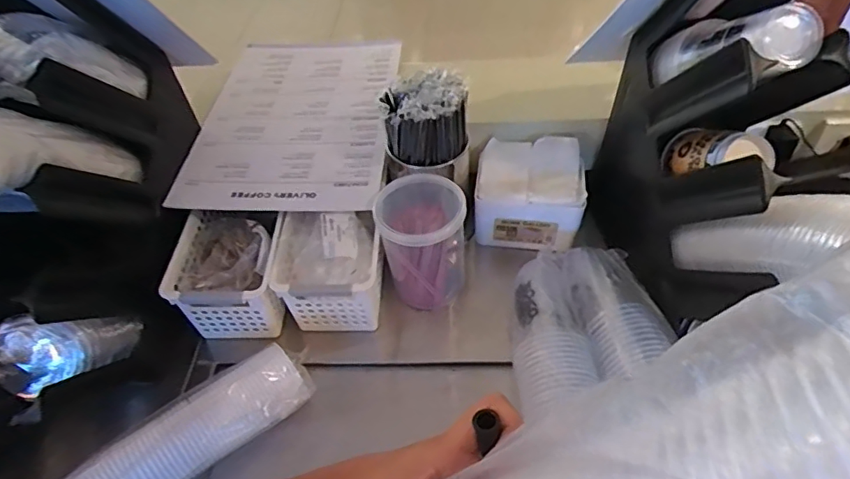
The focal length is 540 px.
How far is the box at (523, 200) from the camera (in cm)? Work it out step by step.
Edge pixels: (541, 137), (541, 249)
Real span ≈ 17.5 cm
Apparent span = 249 - 137 = 112 px
Depth = focal length × real span / apparent span = 540 × 17.5 / 112 = 84.4 cm
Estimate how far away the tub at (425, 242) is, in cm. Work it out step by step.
Edge pixels: (421, 173), (421, 310)
Real span ≈ 19.5 cm
Apparent span = 310 - 173 = 137 px
Depth = focal length × real span / apparent span = 540 × 19.5 / 137 = 76.9 cm
